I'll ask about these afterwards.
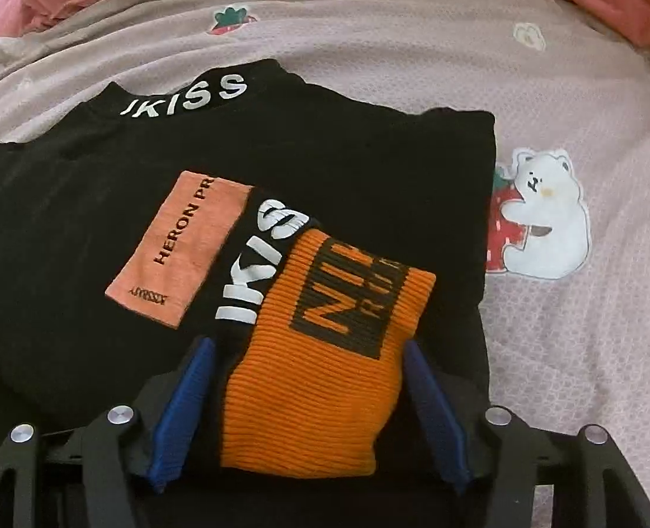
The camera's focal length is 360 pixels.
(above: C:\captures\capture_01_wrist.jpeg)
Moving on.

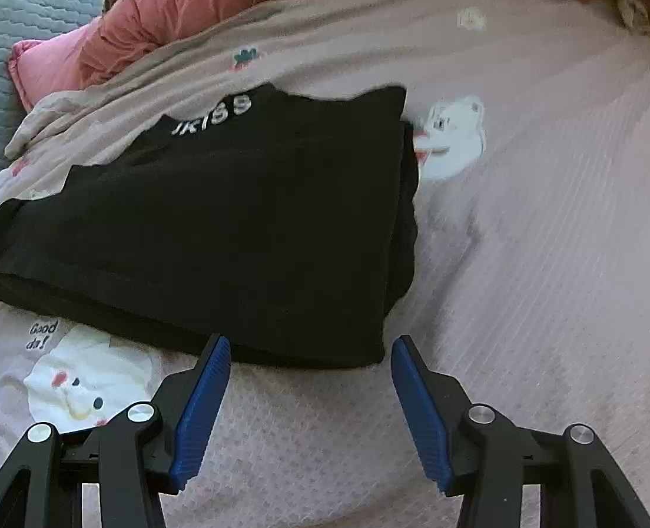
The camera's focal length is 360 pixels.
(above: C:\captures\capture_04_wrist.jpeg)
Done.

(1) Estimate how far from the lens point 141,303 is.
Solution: 17.6 centimeters.
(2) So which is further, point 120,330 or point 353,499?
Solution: Point 120,330.
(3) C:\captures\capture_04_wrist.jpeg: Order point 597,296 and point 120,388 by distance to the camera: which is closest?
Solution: Point 597,296.
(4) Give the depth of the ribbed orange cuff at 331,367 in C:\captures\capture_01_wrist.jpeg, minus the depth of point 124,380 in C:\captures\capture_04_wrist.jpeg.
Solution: -7.3 centimeters.
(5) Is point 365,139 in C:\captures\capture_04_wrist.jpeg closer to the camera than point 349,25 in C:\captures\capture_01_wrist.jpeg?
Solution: Yes.
